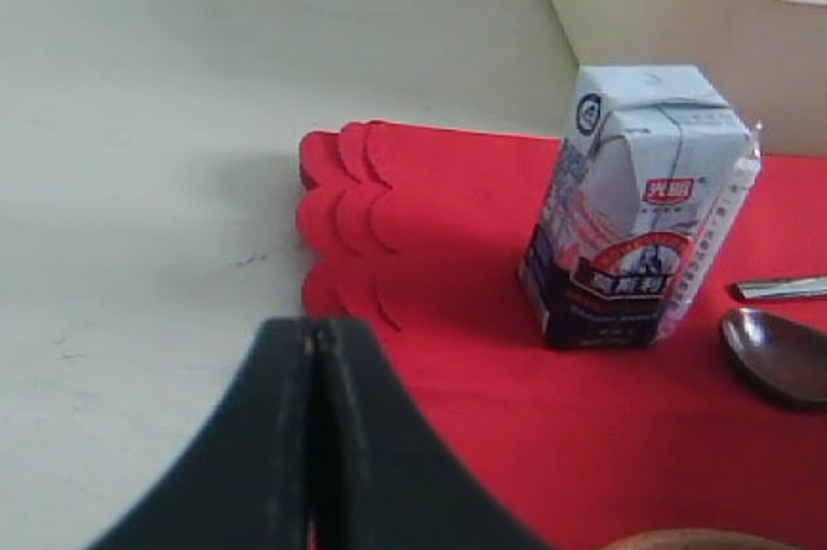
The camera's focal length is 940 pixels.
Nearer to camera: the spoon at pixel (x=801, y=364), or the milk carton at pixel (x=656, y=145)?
the milk carton
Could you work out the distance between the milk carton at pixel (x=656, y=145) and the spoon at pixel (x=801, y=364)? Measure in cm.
12.4 cm
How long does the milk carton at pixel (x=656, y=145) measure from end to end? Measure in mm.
106 mm
